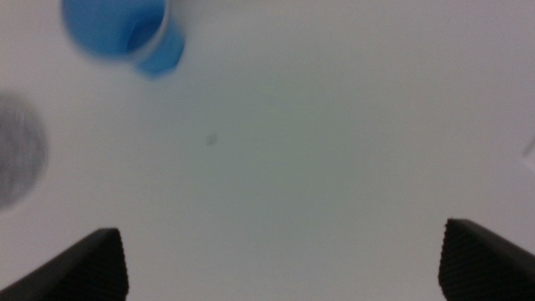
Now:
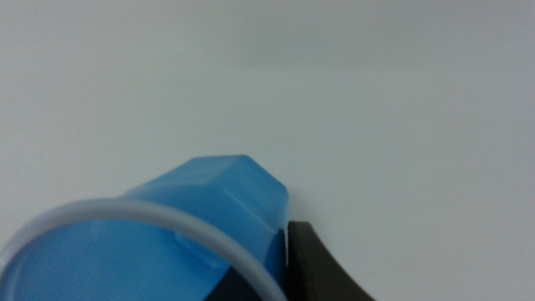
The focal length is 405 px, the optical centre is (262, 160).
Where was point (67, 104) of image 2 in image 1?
out of view
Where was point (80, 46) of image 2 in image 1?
out of view
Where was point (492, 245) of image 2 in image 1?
[137, 91]
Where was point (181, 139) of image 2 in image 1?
out of view
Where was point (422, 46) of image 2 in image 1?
out of view
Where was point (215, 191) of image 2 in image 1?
out of view
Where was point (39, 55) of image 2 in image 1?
out of view
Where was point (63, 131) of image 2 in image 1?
out of view
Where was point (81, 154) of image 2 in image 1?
out of view
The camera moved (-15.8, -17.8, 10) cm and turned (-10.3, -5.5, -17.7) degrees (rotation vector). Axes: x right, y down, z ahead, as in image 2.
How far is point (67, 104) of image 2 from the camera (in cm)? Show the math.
Same point in image 1: out of view, so can't triangulate
Depth by eye ≈ 24.8 cm
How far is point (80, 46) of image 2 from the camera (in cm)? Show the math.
Same point in image 1: out of view, so can't triangulate
Depth by eye ≈ 24.6 cm
